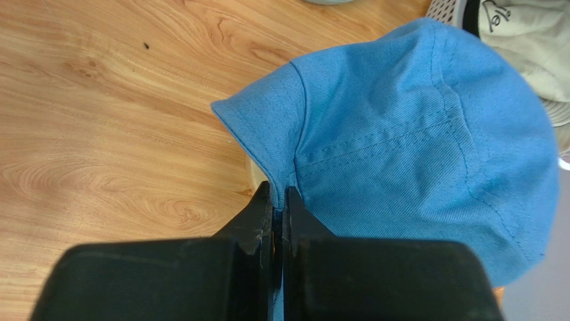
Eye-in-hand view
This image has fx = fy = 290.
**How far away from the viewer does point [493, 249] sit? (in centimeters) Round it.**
14 centimeters from the camera.

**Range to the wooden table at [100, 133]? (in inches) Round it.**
I'd say 11 inches.

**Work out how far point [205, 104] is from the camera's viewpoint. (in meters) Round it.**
Looks like 0.30 meters.

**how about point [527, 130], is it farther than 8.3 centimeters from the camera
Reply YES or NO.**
YES

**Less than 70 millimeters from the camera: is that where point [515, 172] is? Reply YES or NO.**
NO

